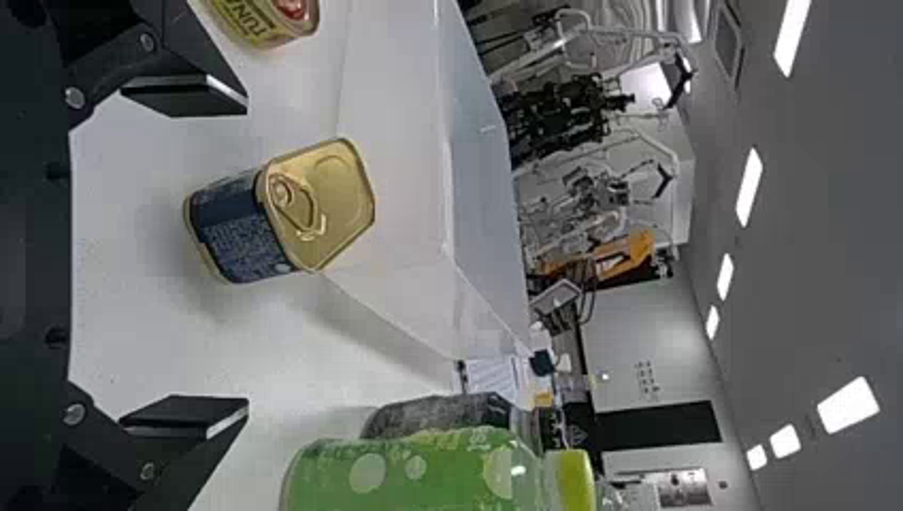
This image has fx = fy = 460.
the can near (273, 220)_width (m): 0.049
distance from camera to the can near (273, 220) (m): 0.200
